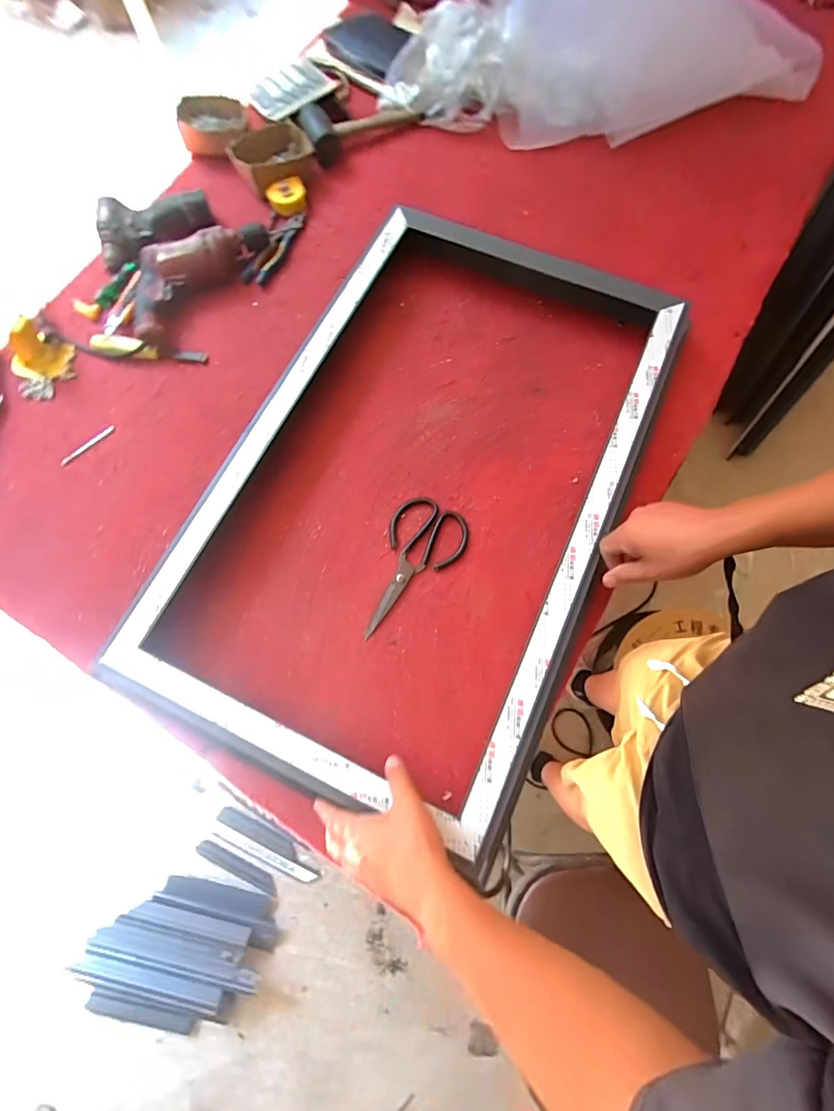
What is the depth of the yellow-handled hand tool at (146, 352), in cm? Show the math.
Edges: (89, 345), (207, 353)
Real span parallel to the image plane ≈ 20.4 cm
Apparent span = √((207 − 89)² + (353 − 345)²) = 118 px
Focal length ≈ 440 px
Depth = focal length × real span ÷ apparent span = 440 × 20.4 ÷ 118 = 76.1 cm
